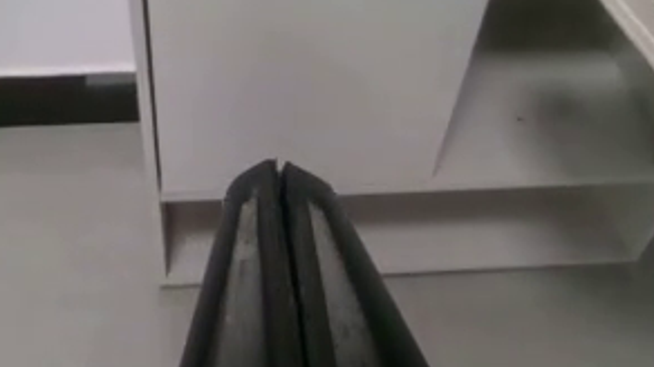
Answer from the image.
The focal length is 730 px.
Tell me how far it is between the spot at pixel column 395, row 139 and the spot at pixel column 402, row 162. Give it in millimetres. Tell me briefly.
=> About 27 millimetres, straight-line.
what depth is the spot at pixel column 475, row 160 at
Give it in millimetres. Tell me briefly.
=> Its depth is about 632 millimetres.
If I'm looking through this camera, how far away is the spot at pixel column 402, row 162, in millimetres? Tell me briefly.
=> Roughly 577 millimetres from the viewpoint.
